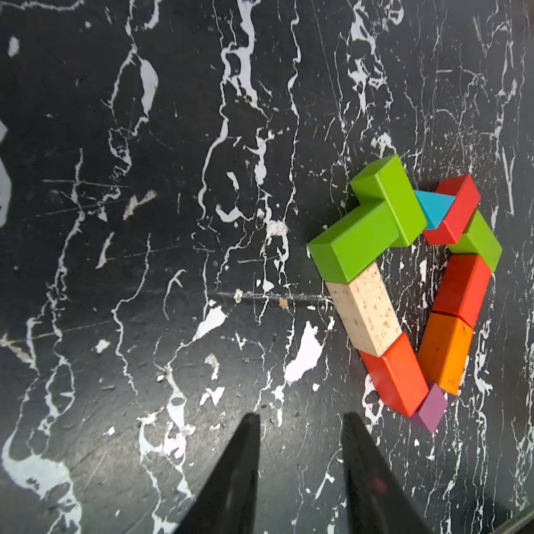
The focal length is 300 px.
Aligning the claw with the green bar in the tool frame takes 61 millimetres to the right and 29 millimetres up.
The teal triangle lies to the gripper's right.
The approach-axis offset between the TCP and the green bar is 150 millimetres.
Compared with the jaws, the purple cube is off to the right.
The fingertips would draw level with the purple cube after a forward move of 105 millimetres.
